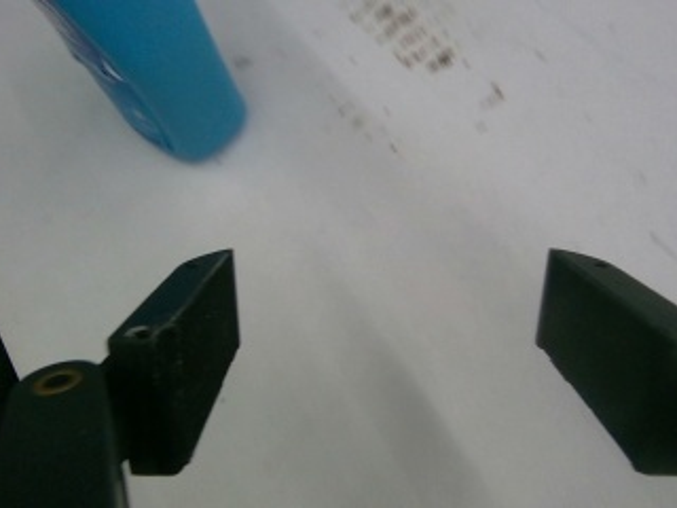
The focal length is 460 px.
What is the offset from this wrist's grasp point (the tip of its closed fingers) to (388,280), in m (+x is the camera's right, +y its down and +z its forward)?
(0.010, 0.004, 0.077)

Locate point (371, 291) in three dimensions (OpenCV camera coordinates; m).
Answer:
(0.014, 0.015, 0.188)

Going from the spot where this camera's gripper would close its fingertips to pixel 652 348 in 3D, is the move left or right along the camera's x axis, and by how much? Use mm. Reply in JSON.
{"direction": "right", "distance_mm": 38}

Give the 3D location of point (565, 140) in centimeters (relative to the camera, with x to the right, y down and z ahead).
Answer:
(10.1, -5.0, 20.2)

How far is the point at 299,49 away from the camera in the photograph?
24.1cm

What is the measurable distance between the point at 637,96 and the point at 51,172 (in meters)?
0.283

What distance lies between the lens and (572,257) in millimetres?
94

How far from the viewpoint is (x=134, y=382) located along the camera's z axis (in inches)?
2.73

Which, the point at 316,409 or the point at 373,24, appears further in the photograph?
the point at 373,24

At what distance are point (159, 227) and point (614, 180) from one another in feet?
0.660

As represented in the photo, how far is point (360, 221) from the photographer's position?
0.658 ft

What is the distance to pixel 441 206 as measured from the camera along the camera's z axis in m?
0.198

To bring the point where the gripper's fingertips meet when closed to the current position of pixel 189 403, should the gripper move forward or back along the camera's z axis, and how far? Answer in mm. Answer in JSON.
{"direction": "back", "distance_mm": 36}

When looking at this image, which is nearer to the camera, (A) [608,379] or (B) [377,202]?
(A) [608,379]

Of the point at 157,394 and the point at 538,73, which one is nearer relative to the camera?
the point at 157,394

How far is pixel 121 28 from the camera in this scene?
5.98 inches

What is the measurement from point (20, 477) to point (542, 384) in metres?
0.162

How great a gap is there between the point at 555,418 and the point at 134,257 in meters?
0.185

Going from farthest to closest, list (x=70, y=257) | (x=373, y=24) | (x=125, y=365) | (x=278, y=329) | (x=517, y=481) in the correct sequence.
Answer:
(x=373, y=24)
(x=70, y=257)
(x=278, y=329)
(x=517, y=481)
(x=125, y=365)

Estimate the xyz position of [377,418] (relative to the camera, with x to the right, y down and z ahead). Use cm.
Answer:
(1.5, 6.1, 17.0)

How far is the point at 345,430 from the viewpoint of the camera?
0.170m

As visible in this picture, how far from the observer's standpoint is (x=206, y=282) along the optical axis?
8.6cm

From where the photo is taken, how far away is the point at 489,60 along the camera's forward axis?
22.3cm

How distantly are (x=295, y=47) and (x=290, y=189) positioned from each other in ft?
0.279

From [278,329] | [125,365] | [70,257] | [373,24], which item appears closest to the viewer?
[125,365]

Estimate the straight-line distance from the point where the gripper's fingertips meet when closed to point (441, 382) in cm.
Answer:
7.8

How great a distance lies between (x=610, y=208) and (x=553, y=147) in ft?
0.119
